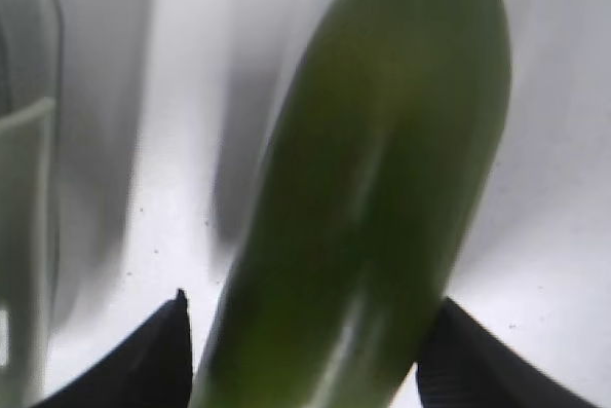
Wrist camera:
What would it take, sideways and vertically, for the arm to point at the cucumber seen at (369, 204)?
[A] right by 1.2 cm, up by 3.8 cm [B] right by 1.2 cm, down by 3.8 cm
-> [A] right by 1.2 cm, up by 3.8 cm
